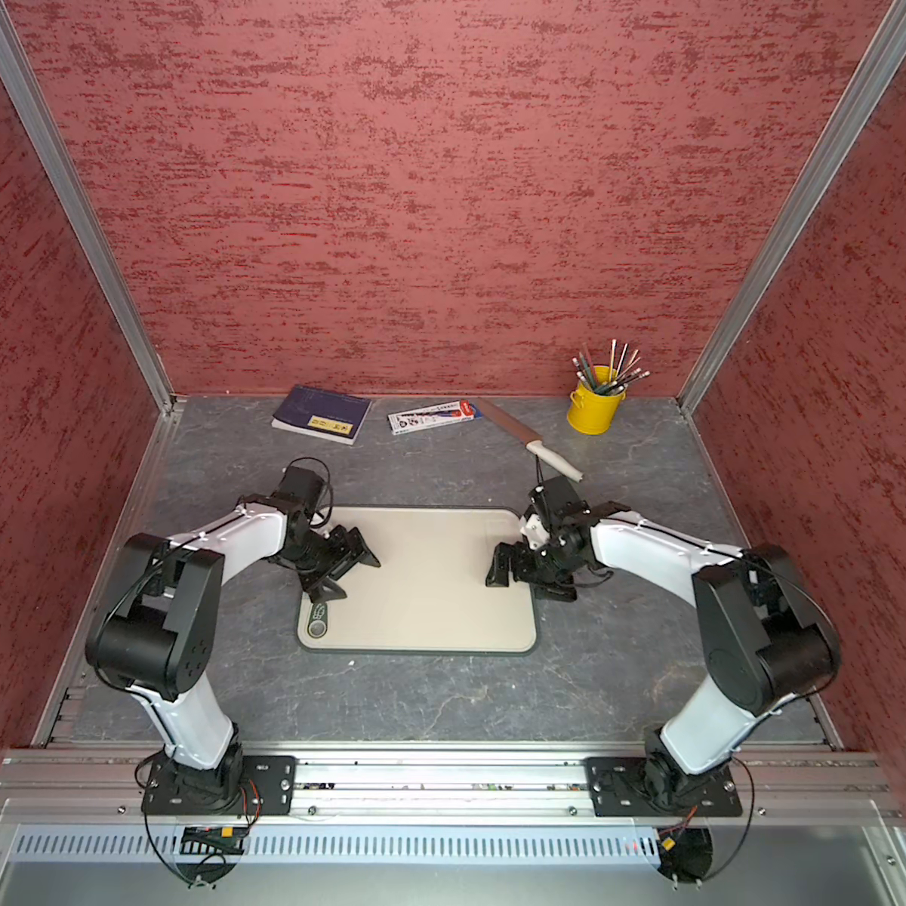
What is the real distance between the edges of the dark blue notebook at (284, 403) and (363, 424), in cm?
18.7
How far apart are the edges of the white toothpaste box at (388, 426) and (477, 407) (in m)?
0.20
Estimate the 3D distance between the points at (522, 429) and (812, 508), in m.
0.52
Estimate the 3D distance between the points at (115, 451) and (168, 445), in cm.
11.4
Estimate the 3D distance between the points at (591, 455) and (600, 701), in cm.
49.3
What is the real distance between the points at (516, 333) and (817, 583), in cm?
68.2
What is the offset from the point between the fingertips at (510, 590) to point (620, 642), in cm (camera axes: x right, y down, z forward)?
17.2, 7.6, -3.2
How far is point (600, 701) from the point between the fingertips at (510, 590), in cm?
20.9
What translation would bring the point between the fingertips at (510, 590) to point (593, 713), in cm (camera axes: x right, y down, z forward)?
10.5, 15.8, -10.2
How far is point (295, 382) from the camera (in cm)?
124.2
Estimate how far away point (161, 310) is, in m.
1.09
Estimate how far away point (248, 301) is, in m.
1.07
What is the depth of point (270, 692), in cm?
83.7
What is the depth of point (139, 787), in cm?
74.4
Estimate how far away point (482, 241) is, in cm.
96.9
